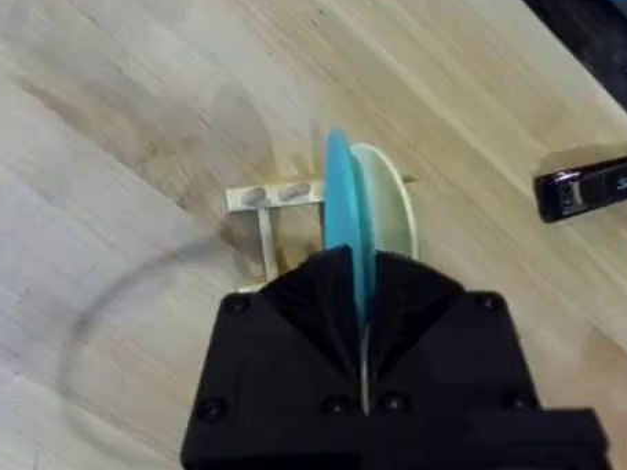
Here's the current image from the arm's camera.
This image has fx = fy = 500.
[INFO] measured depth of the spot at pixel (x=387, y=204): 0.273 m
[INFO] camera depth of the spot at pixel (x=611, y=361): 0.439 m
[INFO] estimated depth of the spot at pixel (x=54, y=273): 0.332 m
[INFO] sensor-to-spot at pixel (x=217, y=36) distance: 0.356 m
